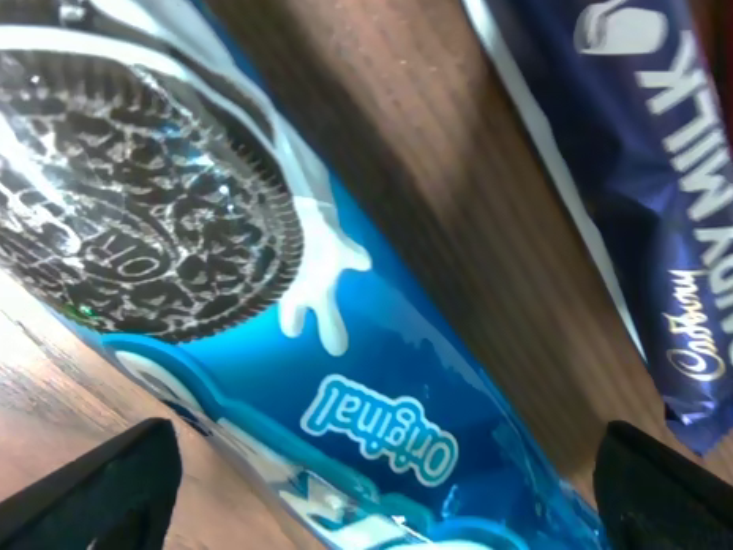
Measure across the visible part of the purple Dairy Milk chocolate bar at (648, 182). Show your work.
Real size ≈ 3.3 cm
Edge pixels: (573, 220), (728, 144)
Apparent size = √((728 − 573)² + (220 − 144)²) = 173 px
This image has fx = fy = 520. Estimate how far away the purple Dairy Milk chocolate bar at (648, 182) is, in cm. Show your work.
Distance = focal length × real size / apparent size = 520 × 3.3 / 173 = 9.9 cm
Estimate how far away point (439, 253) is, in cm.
11.2
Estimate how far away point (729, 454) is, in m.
0.153
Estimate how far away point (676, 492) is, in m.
0.069
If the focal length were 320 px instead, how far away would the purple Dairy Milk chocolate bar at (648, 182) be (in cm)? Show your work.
Distance = focal length × real size / apparent size = 320 × 3.3 / 173 = 6.1 cm
